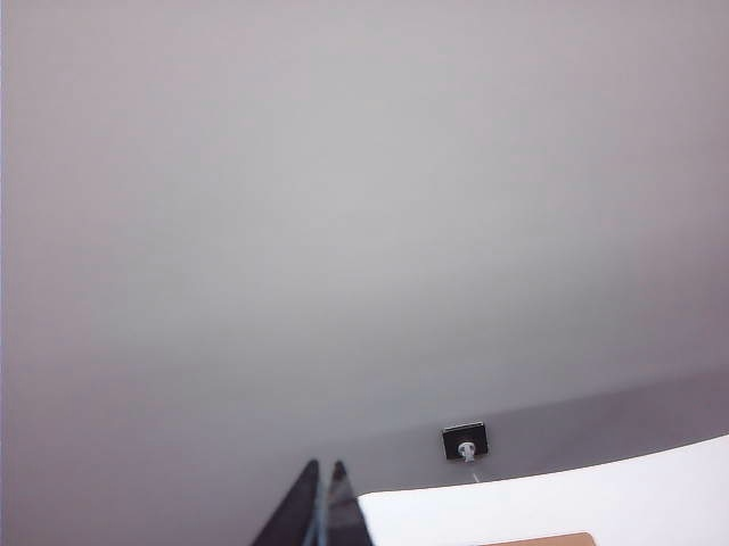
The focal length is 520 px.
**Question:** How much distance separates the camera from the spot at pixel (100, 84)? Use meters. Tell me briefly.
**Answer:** The spot at pixel (100, 84) has a depth from the camera of 0.723 meters.

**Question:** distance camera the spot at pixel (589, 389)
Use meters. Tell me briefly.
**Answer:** The spot at pixel (589, 389) sits 0.991 meters from the camera.

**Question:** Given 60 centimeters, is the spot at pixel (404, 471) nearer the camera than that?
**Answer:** no

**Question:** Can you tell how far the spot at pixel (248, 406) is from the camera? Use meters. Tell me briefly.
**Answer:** From the lens, the spot at pixel (248, 406) is about 0.973 meters away.

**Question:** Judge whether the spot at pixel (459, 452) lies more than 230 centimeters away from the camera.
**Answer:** no

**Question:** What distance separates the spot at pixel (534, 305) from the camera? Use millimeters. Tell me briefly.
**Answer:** The camera sees the spot at pixel (534, 305) at a depth of 904 millimeters.

